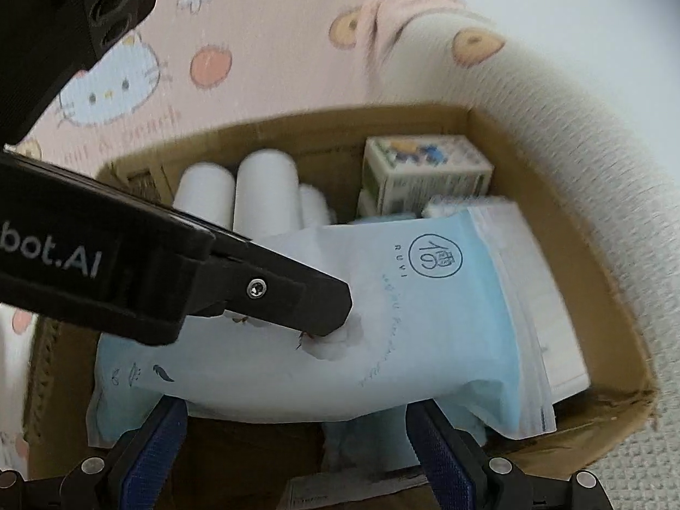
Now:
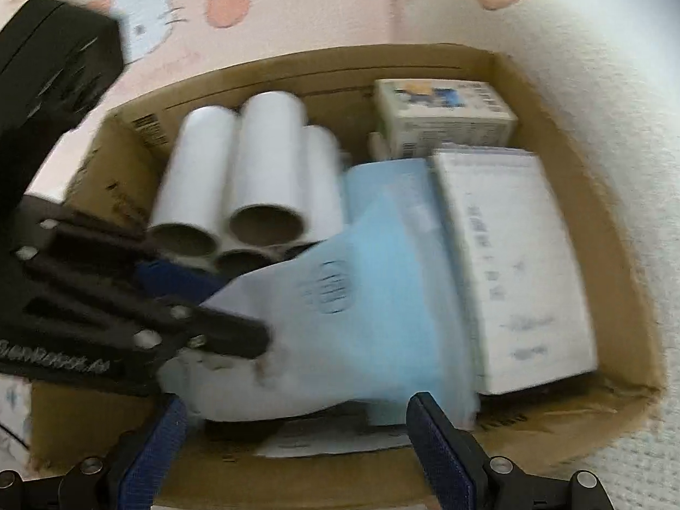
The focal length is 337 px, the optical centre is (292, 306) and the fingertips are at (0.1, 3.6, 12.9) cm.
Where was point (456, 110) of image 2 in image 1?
[440, 165]
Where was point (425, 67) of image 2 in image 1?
[409, 125]
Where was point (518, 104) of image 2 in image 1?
[495, 155]
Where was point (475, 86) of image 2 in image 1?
[455, 141]
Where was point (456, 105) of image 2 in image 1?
[440, 161]
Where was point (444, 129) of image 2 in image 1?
[429, 184]
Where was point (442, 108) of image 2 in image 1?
[426, 163]
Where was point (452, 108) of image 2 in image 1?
[436, 163]
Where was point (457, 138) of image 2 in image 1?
[442, 191]
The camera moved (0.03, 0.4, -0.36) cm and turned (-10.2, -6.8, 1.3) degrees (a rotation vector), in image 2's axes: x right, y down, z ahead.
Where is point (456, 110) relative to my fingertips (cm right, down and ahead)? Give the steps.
In image 1: (440, 165)
Lens distortion: too large to triangulate
Estimated depth ≈ 17.2 cm
Right of the camera ≈ 10.7 cm
Down from the camera ≈ -12.8 cm
From the fingertips = (right, down, depth) − fingertips = (10.7, -12.8, 17.2) − (0.1, 3.6, 12.9) = (10.6, -16.4, 4.3) cm
Would the fingertips close on that exact spot? no
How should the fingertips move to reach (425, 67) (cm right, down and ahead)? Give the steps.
In image 1: (409, 125)
Lens distortion: too large to triangulate
Estimated depth ≈ 18.7 cm
Right of the camera ≈ 9.8 cm
Down from the camera ≈ -17.6 cm
From the fingertips = (right, down, depth) − fingertips = (9.8, -17.6, 18.7) − (0.1, 3.6, 12.9) = (9.7, -21.2, 5.8) cm
Would the fingertips close on that exact spot? no
